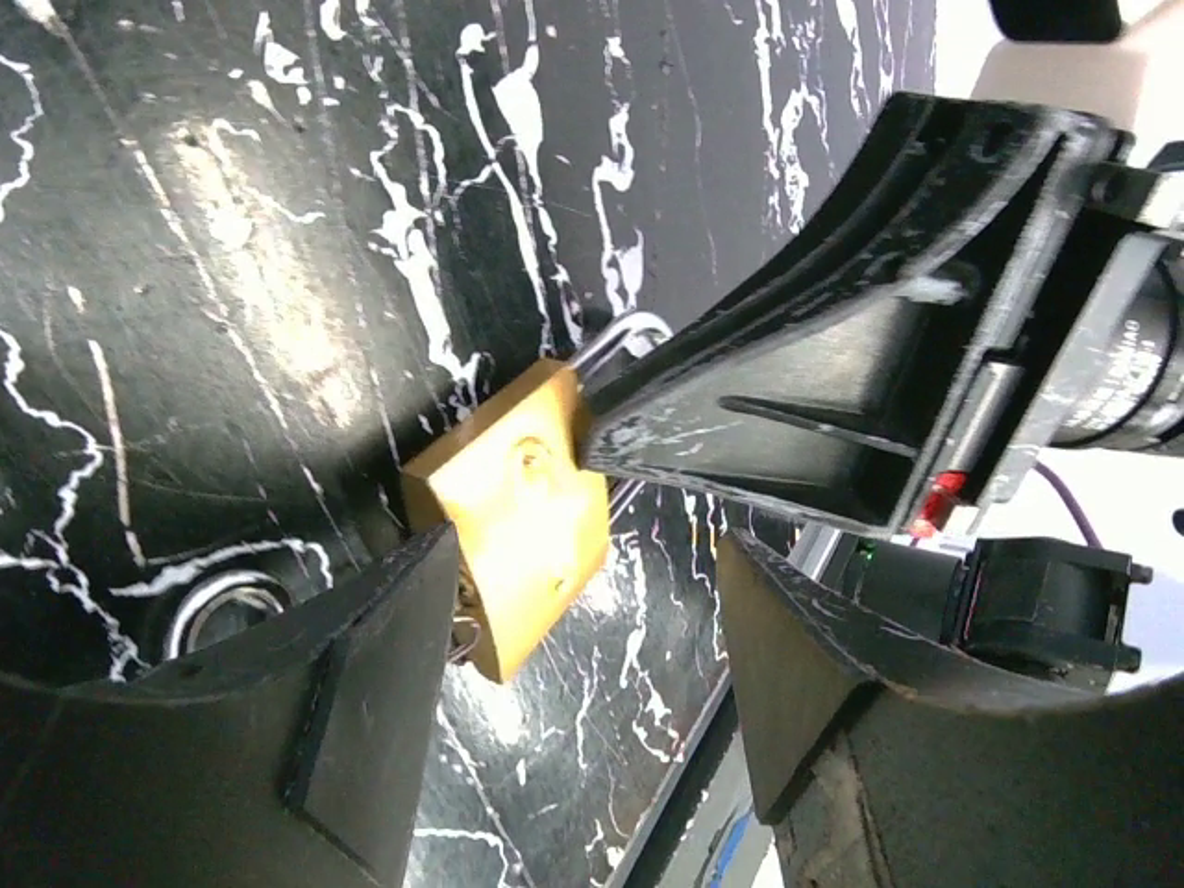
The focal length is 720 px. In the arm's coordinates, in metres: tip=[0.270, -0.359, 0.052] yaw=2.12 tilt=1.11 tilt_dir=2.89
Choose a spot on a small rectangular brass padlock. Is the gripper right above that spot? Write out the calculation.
Small rectangular brass padlock: at (504, 476)
Going straight down, the gripper lands at: (497, 523)
Gap right in the image ~ 0.001 m
Gap up in the image ~ 0.011 m
Image right, in the arm's axes = (cos(yaw), sin(yaw)) = (cos(2.12), sin(2.12)) = (-0.522, 0.853)
Image up, in the arm's axes = (-sin(yaw), cos(yaw)) = (-0.853, -0.522)
Move = gap right * image right + gap up * image up = 0.001 * (-0.522, 0.853) + 0.011 * (-0.853, -0.522) = (-0.010, -0.005) m
Goal = tip + move = (0.270, -0.359) + (-0.010, -0.005) = (0.260, -0.364) m
Length of the move = sqrt((-0.010)**2 + (-0.005)**2) = 0.011 m
Lined up (within 0.02 m)? 0.011 < 0.02, so yes
